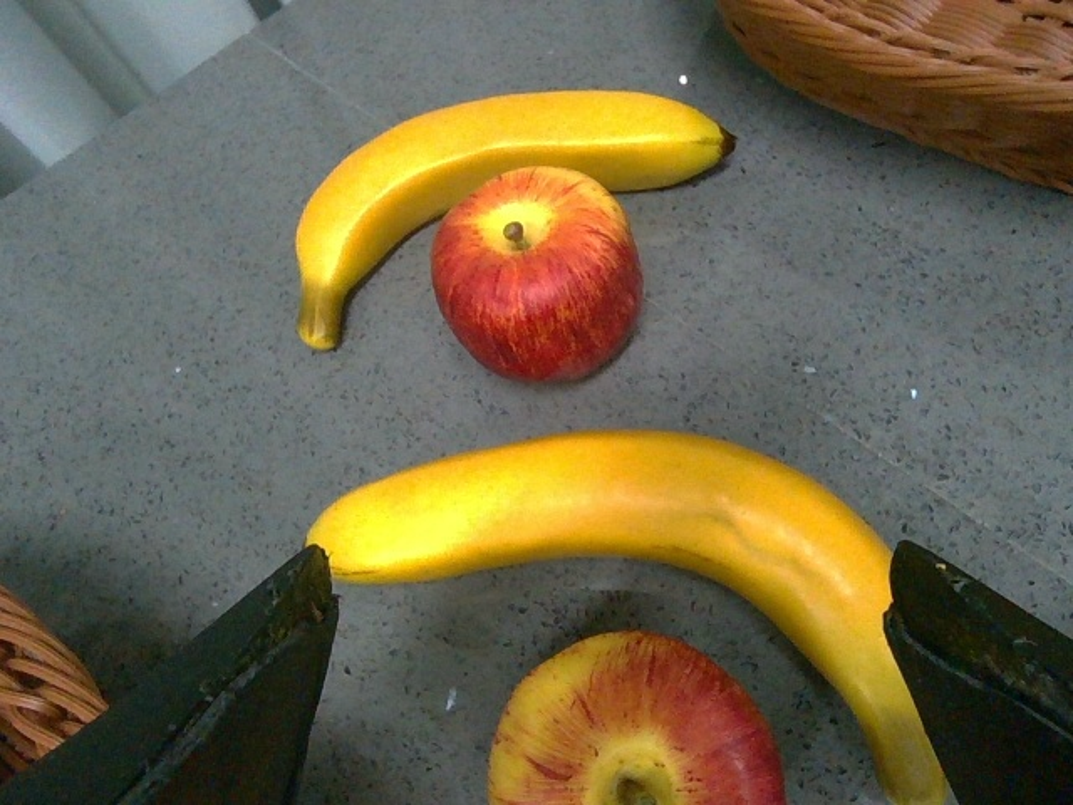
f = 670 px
After rotating the image 180 degrees, would the banana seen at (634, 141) be shown lower than the apple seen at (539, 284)?
(a) no
(b) yes
b
If the photo were read like a map with north at the top, which of the apple or the banana would be further south?
(a) the banana
(b) the apple
b
